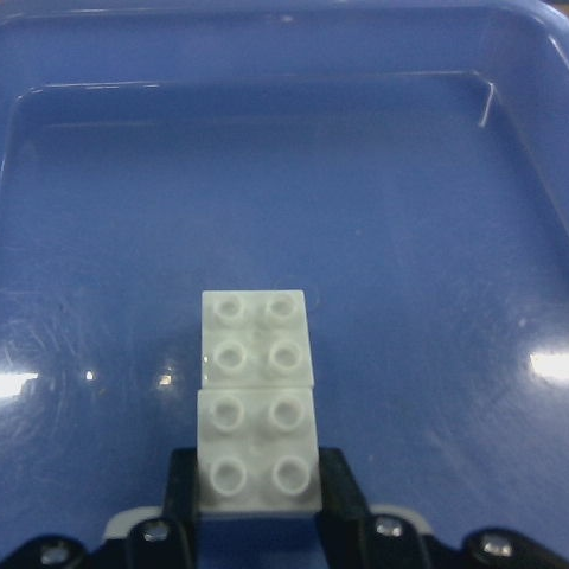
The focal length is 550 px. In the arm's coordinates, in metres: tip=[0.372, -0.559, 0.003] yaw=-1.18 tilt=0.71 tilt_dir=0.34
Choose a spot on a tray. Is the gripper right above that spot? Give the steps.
Tray: pixel (109, 160)
Where the gripper would land: (256, 482)
Error right in the picture: about -0.053 m
Error up in the picture: about 0.129 m
Picture right, in the arm's axes = (cos(yaw), sin(yaw)) = (cos(-1.18), sin(-1.18)) = (0.381, -0.925)
Picture up, in the arm's axes = (-sin(yaw), cos(yaw)) = (0.925, 0.381)
Move = error right * picture right + error up * picture up = -0.053 * (0.381, -0.925) + 0.129 * (0.925, 0.381) = (0.099, 0.098) m
Target = tip + move = (0.372, -0.559) + (0.099, 0.098) = (0.471, -0.461) m
Length of the move = sqrt(0.099^2 + 0.098^2) = 0.139 m
Lined up (within 0.02 m)? 0.139 >= 0.02, so no
